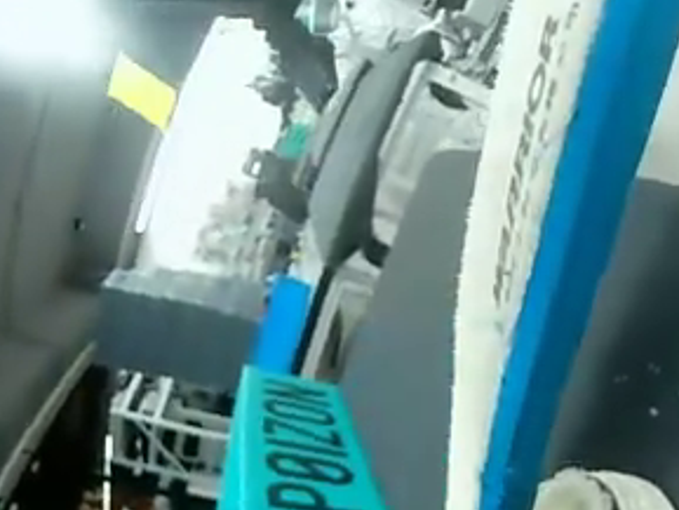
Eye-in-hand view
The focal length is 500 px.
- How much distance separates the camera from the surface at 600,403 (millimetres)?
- 238 mm or so.
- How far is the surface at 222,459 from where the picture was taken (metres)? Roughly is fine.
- Its depth is about 3.89 m.
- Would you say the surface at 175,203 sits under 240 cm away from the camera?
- No
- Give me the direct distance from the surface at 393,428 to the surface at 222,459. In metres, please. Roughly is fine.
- Somewhere around 3.84 m.
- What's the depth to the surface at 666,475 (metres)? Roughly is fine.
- That's 0.18 m.
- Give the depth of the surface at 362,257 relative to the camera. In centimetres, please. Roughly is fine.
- 141 cm.
